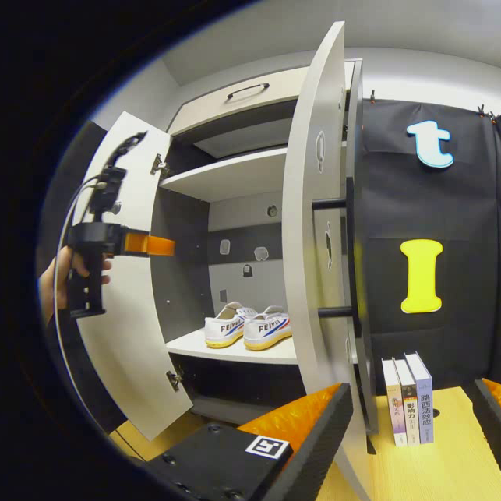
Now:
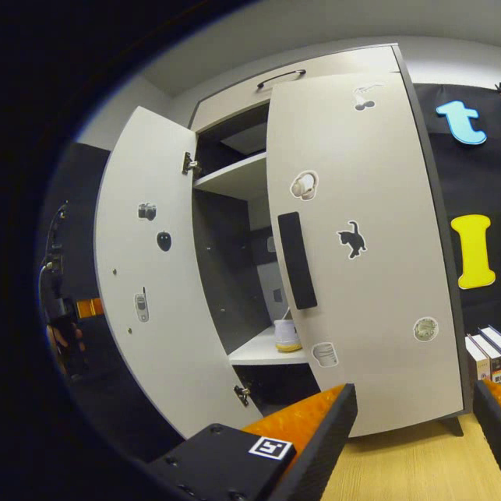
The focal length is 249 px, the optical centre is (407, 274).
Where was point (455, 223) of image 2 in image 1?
[404, 246]
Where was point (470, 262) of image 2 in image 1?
[416, 287]
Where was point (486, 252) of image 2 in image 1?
[434, 278]
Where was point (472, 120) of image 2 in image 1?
[442, 142]
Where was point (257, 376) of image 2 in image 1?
[188, 366]
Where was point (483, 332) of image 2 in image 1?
[407, 357]
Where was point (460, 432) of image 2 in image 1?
[372, 450]
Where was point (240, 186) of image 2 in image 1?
[205, 188]
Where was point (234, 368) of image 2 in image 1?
[169, 355]
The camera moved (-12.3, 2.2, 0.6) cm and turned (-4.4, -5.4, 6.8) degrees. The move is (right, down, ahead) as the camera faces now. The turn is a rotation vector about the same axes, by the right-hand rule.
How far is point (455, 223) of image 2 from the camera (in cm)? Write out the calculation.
In image 1: (404, 246)
Lens distortion: too large to triangulate
Estimated depth ~ 88.9 cm
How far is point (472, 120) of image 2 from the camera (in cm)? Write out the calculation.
In image 1: (442, 142)
Lens distortion: too large to triangulate
Estimated depth ~ 85.5 cm
